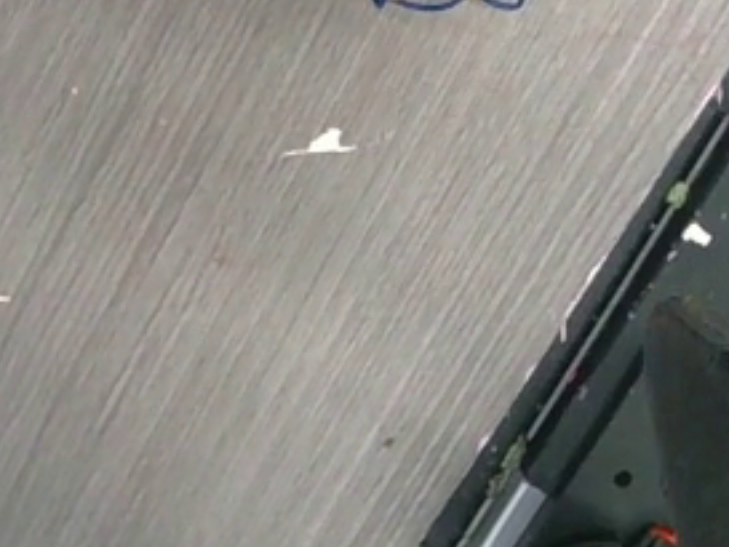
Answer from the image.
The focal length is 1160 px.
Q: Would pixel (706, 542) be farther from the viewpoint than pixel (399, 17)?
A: No
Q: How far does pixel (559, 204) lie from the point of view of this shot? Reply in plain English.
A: Depth: 380 millimeters.
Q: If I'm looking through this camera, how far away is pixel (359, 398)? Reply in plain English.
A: It's about 398 millimeters away.
